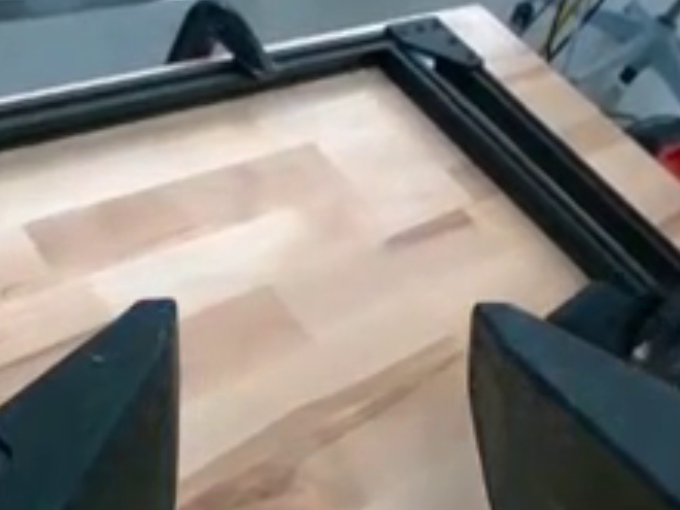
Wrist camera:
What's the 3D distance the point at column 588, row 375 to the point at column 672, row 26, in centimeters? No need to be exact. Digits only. 285
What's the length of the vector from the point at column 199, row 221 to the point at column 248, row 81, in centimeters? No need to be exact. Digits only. 14
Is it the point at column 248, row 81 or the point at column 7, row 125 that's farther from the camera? point at column 248, row 81
